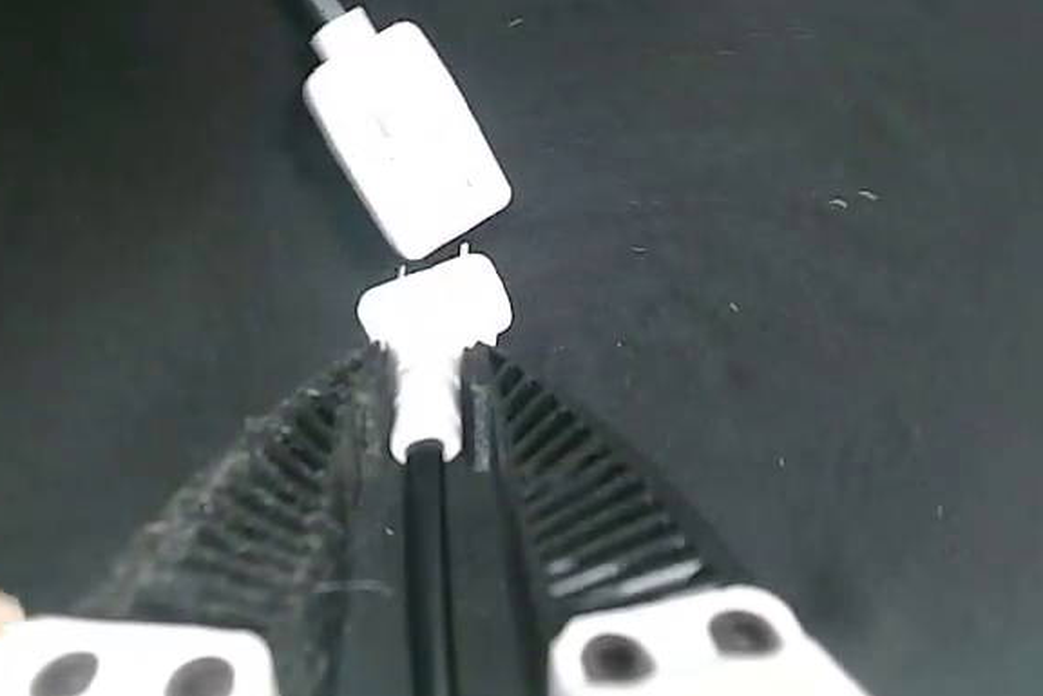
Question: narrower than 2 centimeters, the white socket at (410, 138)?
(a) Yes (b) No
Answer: (b) No

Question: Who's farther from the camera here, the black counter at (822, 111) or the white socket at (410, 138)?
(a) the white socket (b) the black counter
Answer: (b) the black counter

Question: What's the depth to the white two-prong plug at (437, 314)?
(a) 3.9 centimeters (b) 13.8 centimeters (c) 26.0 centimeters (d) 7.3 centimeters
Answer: (b) 13.8 centimeters

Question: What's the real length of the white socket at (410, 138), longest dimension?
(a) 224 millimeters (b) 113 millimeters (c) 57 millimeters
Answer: (c) 57 millimeters

